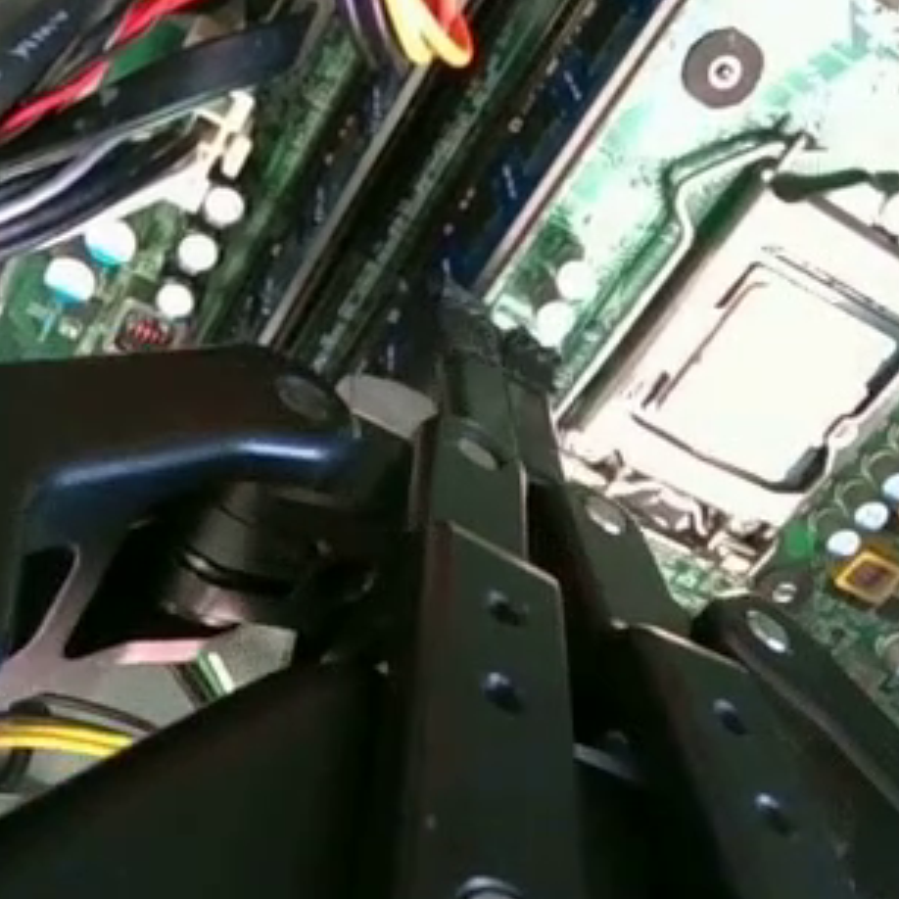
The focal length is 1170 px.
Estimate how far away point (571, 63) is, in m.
0.159
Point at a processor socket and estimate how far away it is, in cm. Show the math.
Location: (780, 345)
Opposite edges: (648, 478), (877, 230)
Size in the image = sqrt((877 - 648)**2 + (478 - 230)**2) = 338 px
Physical size ~ 5.5 cm
Distance = focal length * physical size / size in the image = 1170 * 5.5 / 338 = 19.0 cm
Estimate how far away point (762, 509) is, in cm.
21.1
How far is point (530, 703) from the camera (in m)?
0.084
